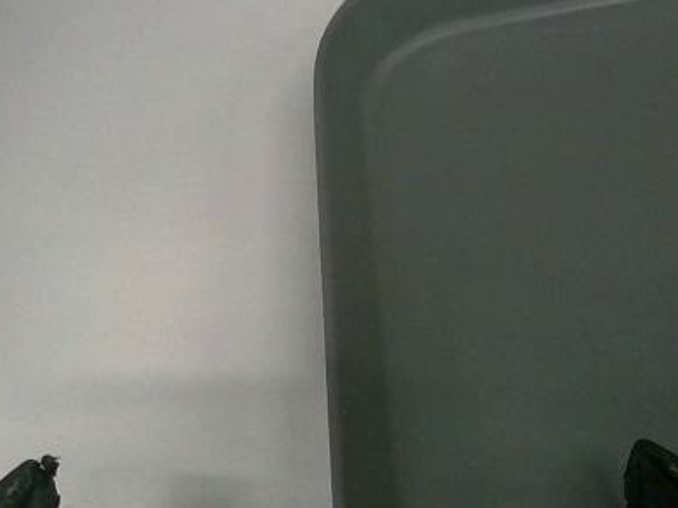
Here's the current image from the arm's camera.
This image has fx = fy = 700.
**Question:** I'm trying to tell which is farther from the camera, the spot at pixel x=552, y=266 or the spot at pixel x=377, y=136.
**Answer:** the spot at pixel x=377, y=136

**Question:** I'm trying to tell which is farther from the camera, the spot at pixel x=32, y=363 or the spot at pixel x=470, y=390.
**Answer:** the spot at pixel x=32, y=363

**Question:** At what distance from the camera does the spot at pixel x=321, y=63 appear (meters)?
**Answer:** 0.16 m

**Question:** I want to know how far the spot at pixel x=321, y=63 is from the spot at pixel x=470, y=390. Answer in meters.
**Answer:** 0.08 m

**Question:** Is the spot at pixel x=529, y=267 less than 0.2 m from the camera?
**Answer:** yes

